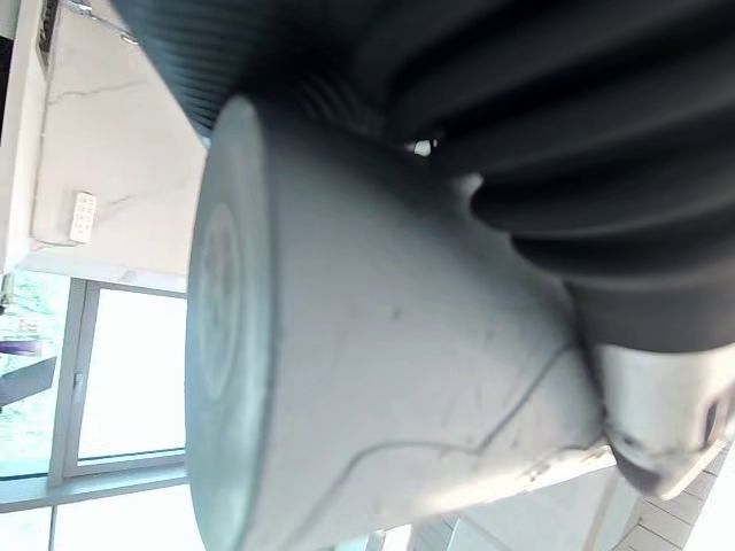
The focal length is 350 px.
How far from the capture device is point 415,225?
0.06 meters

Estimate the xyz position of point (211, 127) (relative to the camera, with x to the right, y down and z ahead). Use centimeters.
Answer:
(-3.9, -3.7, 8.1)

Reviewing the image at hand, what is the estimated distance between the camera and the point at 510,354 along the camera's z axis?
71 mm

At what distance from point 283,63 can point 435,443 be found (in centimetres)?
7.6

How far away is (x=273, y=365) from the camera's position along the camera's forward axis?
0.173 ft

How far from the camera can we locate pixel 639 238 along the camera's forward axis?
0.06 meters

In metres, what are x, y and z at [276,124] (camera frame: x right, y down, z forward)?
(-0.018, -0.028, 0.061)

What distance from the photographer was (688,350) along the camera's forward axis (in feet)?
0.22

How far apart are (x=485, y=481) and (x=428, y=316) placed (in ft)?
0.13

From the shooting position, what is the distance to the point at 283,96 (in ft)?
0.23

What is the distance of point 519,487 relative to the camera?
0.08 metres

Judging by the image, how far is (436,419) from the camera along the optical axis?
64 millimetres

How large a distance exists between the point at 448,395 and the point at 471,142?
46mm

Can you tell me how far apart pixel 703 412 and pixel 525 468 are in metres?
0.04

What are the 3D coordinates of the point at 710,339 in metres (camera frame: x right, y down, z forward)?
(0.060, 0.009, 0.063)

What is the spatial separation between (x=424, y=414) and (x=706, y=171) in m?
0.06

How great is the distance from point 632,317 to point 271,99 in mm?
81

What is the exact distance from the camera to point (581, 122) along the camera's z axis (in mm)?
51
